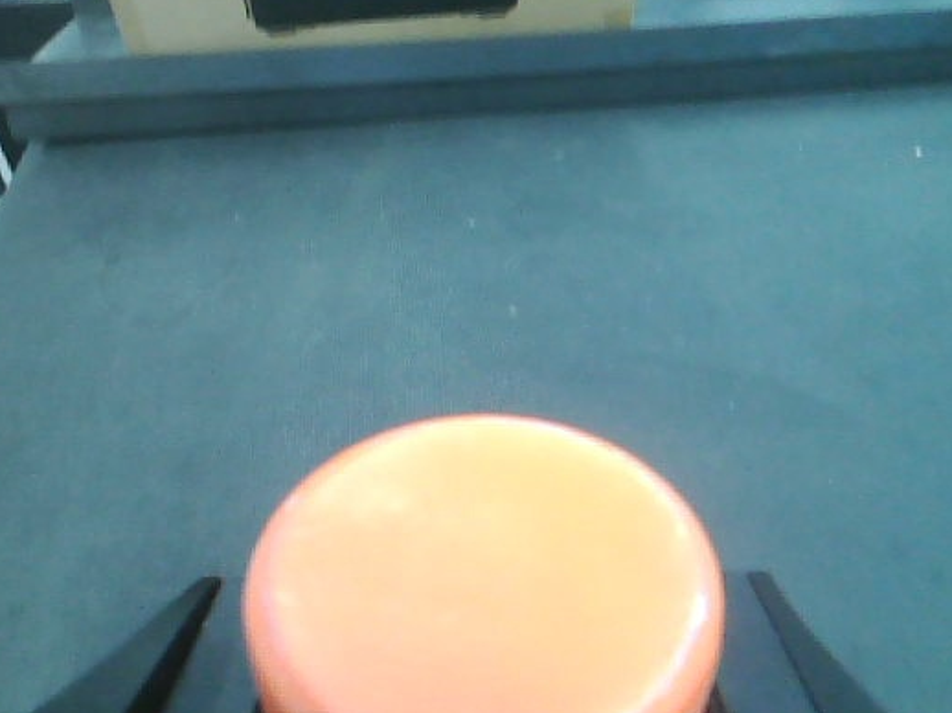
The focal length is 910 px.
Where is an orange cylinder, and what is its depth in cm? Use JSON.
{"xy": [486, 583], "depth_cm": 9.1}
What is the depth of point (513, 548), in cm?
9.5
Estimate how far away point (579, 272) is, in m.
0.709
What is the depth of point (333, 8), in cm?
79.7
